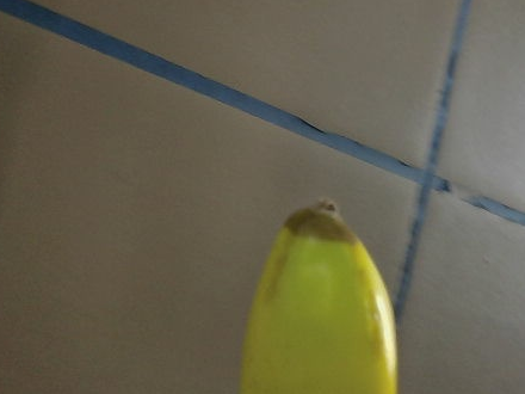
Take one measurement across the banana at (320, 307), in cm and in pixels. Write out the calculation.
True size ≈ 3.4 cm
Opposite edges: (252, 307), (390, 307)
Size in pixels = 390 - 252 = 138 px
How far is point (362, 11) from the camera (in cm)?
37.0
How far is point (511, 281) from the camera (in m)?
0.452
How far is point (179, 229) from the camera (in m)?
0.312
